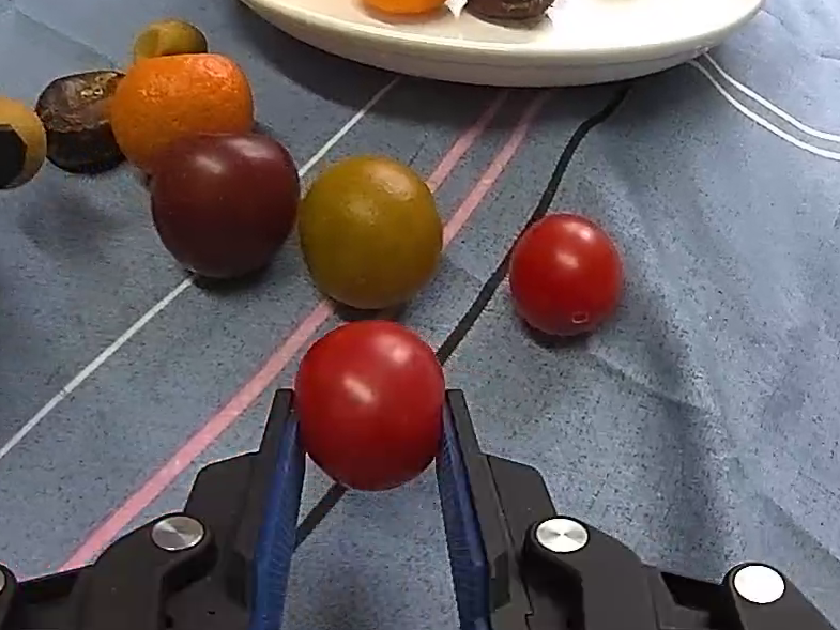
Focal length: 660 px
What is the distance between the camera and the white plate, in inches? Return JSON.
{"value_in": 7.4}

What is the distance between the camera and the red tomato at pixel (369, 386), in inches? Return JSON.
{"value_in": 4.2}

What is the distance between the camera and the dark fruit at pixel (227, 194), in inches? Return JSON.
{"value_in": 6.4}

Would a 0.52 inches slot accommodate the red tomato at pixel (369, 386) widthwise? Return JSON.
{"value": false}

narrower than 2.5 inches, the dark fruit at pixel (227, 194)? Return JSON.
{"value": true}

